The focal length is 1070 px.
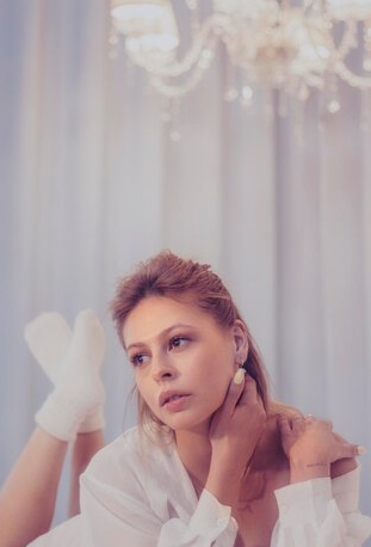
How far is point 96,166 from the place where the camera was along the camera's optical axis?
364 cm

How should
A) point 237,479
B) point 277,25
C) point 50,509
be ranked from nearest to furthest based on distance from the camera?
point 237,479, point 50,509, point 277,25

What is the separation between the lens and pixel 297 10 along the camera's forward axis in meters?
3.03

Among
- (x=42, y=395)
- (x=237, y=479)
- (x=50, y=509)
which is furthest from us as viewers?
(x=42, y=395)

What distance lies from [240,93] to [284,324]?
0.82m

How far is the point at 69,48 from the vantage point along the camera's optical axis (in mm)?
3681

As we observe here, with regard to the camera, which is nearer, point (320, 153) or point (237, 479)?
point (237, 479)

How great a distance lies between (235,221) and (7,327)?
860mm

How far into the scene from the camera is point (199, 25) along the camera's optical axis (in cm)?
366

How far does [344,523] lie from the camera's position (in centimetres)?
158

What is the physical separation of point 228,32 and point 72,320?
3.74 feet

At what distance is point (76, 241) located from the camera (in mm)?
3633

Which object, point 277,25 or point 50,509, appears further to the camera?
point 277,25

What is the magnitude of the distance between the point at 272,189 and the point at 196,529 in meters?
2.25

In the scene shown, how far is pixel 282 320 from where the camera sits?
371 cm

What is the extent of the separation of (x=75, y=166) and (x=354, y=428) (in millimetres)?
1293

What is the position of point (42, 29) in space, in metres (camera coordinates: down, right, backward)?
(-0.85, -0.50, -3.68)

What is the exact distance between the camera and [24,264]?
3.59 m

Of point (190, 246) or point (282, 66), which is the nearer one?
point (282, 66)

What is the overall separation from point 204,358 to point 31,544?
74 cm

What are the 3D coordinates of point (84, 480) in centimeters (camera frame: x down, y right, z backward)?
(32, -16, -168)

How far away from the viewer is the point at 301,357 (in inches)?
144

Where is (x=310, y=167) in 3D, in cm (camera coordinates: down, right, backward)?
(-37, 44, -373)
